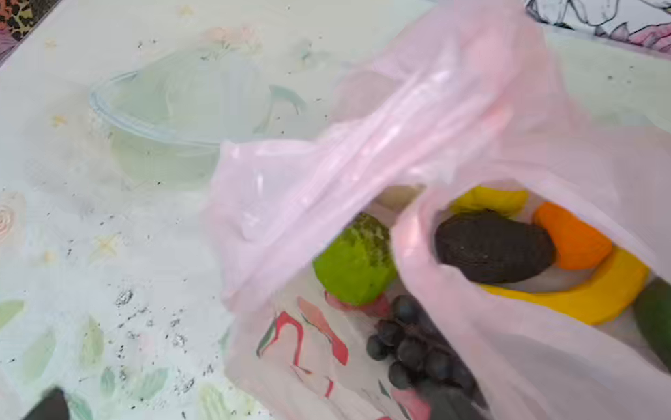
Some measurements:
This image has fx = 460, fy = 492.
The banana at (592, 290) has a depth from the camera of 0.407 meters.
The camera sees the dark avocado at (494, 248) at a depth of 0.401 meters.
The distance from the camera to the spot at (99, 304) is 0.422 meters.
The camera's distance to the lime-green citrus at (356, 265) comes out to 0.381 meters.
